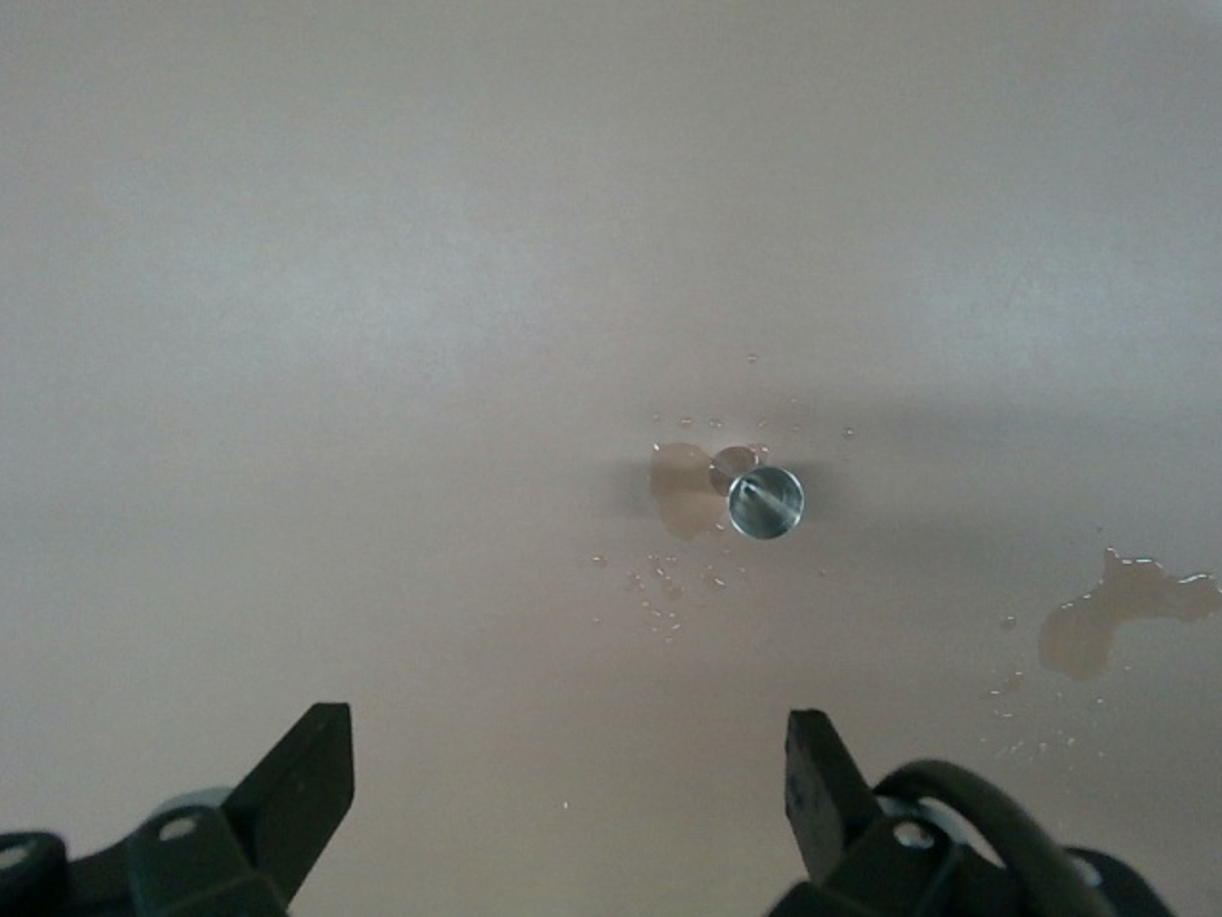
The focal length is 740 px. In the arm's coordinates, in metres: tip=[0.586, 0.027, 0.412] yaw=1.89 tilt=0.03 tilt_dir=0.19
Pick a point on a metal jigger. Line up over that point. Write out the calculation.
Metal jigger: pixel (764, 501)
Spot straight below the gripper: (606, 480)
Gap right in the picture ≈ 0.102 m
Gap up in the picture ≈ 0.001 m
Picture right, in the arm's axes = (cos(yaw), sin(yaw)) = (cos(1.89), sin(1.89)) = (-0.314, 0.949)
Picture up, in the arm's axes = (-sin(yaw), cos(yaw)) = (-0.949, -0.314)
Move = gap right × picture right + gap up × picture up = 0.102 × (-0.314, 0.949) + 0.001 × (-0.949, -0.314) = (-0.033, 0.096) m
Target = tip + move = (0.586, 0.027) + (-0.033, 0.096) = (0.553, 0.123) m
Length of the move = √((-0.033)² + 0.096²) = 0.102 m
Already lined up (within 0.02 m)? 0.102 ≥ 0.02, so no
